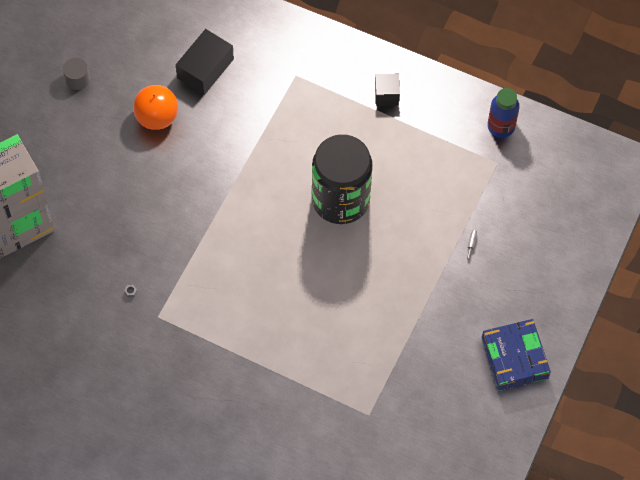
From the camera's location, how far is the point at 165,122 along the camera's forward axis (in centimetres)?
296.0

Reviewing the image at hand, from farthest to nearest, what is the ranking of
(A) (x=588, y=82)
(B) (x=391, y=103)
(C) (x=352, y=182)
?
(A) (x=588, y=82) > (B) (x=391, y=103) > (C) (x=352, y=182)

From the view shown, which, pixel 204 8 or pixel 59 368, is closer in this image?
pixel 59 368

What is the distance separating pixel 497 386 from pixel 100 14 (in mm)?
854

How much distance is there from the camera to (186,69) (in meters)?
2.991

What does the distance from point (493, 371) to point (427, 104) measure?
44.6 cm

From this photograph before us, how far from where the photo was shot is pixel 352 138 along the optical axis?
111.87 inches

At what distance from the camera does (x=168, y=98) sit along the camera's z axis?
295.4 cm

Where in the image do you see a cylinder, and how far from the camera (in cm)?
[76,73], 299.6 cm

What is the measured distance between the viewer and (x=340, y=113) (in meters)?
3.010

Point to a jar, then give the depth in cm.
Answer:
(341, 179), 281.4 cm

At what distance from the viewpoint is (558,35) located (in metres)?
4.054

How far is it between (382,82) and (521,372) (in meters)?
0.501

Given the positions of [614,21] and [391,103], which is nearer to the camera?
[391,103]

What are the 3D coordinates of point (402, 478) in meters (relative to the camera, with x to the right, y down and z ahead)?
(0.115, 0.333, 2.771)

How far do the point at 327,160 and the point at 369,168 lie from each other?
0.061 m

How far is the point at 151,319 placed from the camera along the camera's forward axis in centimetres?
286.7

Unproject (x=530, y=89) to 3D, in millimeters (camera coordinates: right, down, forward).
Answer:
(425, -304, 4001)

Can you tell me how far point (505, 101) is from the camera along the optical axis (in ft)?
9.581
